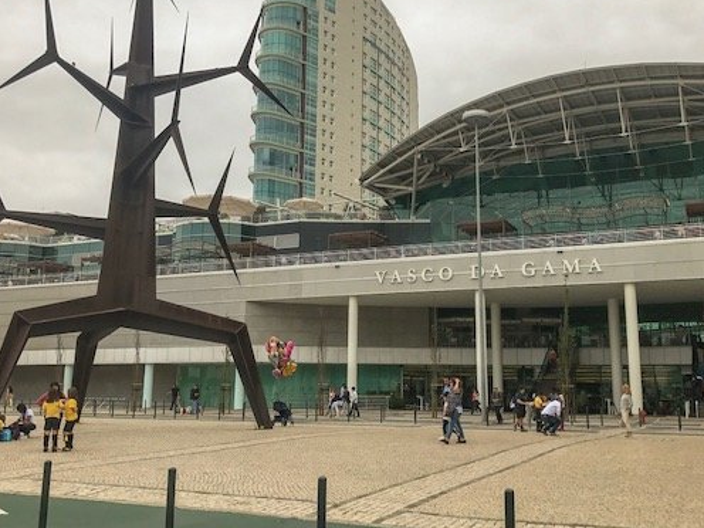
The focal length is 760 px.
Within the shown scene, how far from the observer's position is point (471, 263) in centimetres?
4023

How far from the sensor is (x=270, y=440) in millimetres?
20872

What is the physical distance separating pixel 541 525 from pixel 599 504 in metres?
1.76

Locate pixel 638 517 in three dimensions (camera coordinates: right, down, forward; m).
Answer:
(3.43, 3.04, 9.17)

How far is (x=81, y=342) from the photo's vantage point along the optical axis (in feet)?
86.1

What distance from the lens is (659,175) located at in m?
54.1

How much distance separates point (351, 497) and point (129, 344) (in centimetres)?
4341

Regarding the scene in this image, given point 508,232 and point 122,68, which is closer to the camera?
point 122,68

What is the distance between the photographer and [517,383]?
47.7 m

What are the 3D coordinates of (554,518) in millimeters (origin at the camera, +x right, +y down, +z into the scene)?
(2409, 3029, 9128)

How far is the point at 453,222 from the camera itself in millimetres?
58895

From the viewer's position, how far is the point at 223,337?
25.4 metres

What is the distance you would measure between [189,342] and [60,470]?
35.8 metres

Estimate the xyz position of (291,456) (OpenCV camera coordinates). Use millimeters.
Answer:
(-1282, 4101, 16501)

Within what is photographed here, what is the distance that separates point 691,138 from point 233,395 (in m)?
36.2

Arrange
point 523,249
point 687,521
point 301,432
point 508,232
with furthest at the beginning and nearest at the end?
point 508,232
point 523,249
point 301,432
point 687,521

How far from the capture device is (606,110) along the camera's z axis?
51253 mm

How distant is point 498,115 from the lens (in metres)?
53.2

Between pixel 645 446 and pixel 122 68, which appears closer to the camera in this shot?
pixel 645 446

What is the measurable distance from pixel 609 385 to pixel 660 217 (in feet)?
45.3

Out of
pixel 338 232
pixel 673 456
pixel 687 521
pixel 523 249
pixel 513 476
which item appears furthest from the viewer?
pixel 338 232

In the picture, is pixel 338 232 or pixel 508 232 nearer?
pixel 508 232

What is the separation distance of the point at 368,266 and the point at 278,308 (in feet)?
25.5
